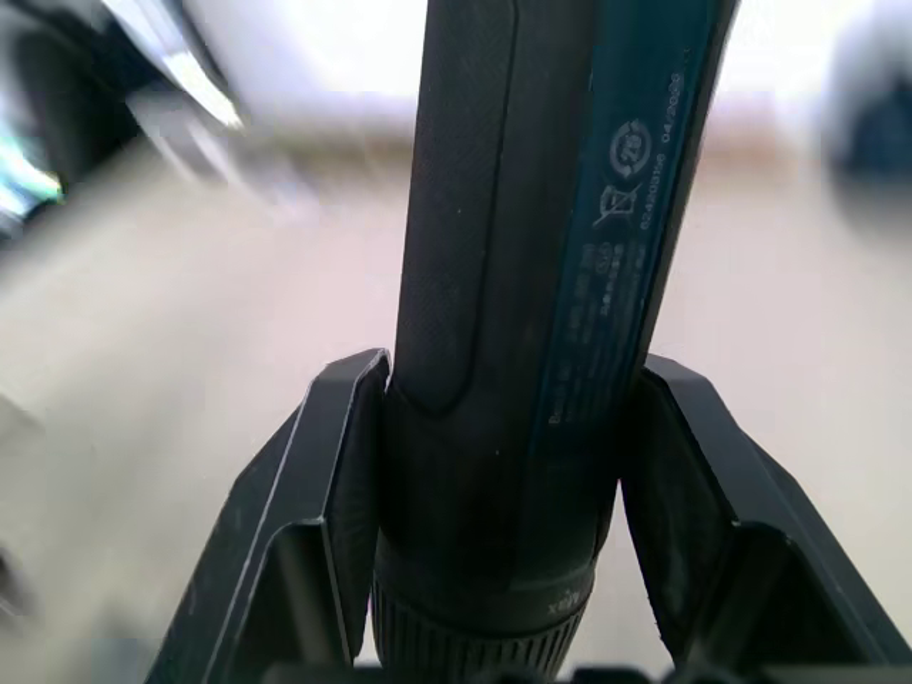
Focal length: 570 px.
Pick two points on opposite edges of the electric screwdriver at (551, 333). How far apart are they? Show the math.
Actual span: about 3.2 cm
Edge pixels: (400, 317), (648, 344)
Span in pixels = sqrt((648 - 400)^2 + (344 - 317)^2) = 249 px
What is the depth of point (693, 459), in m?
0.064
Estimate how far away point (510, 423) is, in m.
0.069
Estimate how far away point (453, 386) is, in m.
0.070
